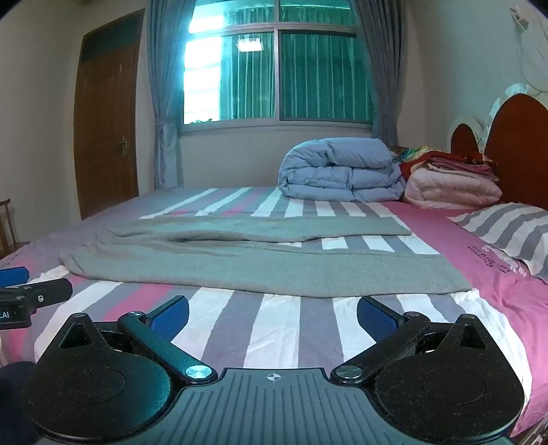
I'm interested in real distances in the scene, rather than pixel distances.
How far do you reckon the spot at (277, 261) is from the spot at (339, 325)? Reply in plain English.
About 20.0 centimeters, straight-line.
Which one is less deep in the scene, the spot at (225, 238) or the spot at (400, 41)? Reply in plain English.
The spot at (225, 238), by the look of it.
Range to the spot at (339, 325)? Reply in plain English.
Approximately 28.5 centimeters.
